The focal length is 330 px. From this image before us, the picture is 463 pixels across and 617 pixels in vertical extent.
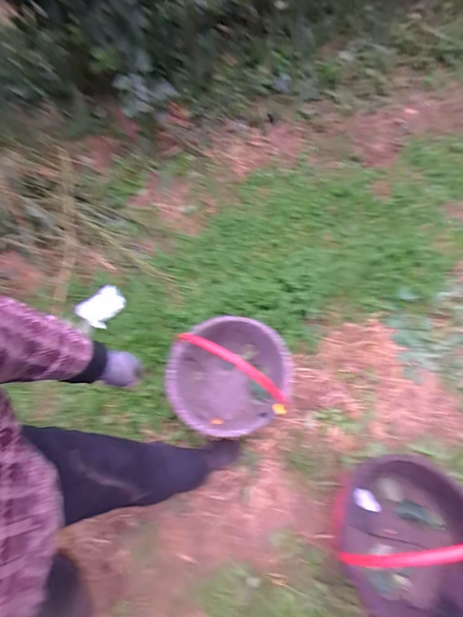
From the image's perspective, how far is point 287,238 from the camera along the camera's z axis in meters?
1.493

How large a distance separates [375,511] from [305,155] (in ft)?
5.322

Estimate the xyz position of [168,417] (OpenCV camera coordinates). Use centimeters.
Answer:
(-22.5, 38.9, 118.1)

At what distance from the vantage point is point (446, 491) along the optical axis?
91.6cm

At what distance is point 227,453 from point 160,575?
1.298 feet

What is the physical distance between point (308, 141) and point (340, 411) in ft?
4.646

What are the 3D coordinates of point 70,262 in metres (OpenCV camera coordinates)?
(-0.752, -0.214, 1.548)

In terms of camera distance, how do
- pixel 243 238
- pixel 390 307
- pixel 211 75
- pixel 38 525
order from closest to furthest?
pixel 38 525, pixel 390 307, pixel 243 238, pixel 211 75

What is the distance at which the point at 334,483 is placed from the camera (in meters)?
1.041

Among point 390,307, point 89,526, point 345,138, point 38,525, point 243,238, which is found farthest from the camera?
point 345,138

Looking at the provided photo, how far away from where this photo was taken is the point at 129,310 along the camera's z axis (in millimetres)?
1375

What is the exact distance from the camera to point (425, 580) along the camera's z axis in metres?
0.913

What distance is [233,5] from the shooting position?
201.2 cm

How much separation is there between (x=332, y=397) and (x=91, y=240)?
1.281m

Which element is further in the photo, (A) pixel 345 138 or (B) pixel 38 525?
(A) pixel 345 138

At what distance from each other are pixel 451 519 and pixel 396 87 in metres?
2.269

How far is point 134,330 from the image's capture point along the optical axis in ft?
4.391

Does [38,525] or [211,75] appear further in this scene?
[211,75]

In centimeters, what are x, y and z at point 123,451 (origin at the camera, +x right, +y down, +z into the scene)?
(-19.6, 26.0, 60.5)

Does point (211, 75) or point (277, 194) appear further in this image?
point (211, 75)

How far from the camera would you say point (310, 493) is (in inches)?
41.14

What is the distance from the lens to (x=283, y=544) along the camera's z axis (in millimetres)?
1002

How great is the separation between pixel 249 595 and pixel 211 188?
1.617m
